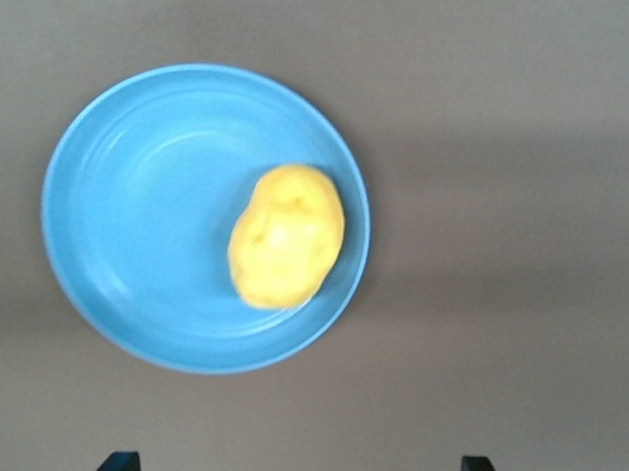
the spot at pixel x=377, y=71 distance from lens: 13.5 in
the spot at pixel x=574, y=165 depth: 14.3 in
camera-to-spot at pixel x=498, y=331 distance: 15.5 in
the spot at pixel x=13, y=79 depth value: 13.3 in
